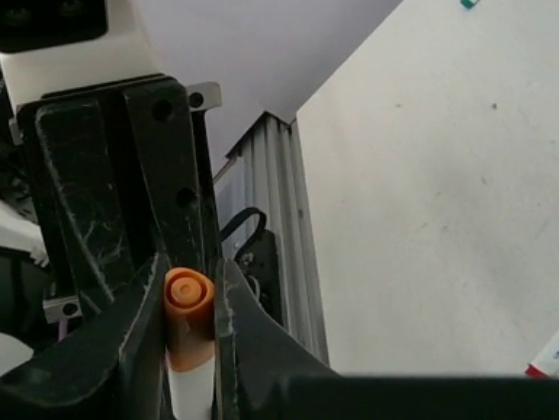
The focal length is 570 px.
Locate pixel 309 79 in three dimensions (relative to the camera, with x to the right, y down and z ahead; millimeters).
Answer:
(40, -176, 772)

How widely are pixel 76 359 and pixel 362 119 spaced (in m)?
0.557

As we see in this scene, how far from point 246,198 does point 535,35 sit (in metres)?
0.399

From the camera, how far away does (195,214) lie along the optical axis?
0.198 metres

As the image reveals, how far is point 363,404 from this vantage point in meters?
0.034

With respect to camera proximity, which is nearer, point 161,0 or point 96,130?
point 96,130

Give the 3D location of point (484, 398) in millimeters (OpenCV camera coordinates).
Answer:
(12, 11, 35)

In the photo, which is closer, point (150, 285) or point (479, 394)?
point (479, 394)

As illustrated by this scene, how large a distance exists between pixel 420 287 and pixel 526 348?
10.0 cm

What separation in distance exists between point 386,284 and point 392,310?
0.086 feet

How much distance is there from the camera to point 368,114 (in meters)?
0.605

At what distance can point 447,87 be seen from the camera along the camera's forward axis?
517 mm

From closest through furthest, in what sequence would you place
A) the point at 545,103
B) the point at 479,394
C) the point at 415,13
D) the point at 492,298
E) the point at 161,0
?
the point at 479,394, the point at 492,298, the point at 545,103, the point at 415,13, the point at 161,0

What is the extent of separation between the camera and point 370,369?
0.432 metres

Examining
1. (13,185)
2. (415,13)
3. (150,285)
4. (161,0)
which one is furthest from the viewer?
(161,0)

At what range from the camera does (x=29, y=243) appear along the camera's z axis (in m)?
0.495

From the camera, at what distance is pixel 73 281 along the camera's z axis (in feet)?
0.760

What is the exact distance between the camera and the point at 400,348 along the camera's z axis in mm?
420

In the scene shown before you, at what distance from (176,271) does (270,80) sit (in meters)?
0.668

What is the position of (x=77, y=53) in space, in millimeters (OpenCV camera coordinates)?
(-74, -58, 202)

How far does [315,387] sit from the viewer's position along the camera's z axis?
34 mm

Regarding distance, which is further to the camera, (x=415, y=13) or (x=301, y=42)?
(x=301, y=42)

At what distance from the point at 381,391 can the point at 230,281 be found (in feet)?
0.296
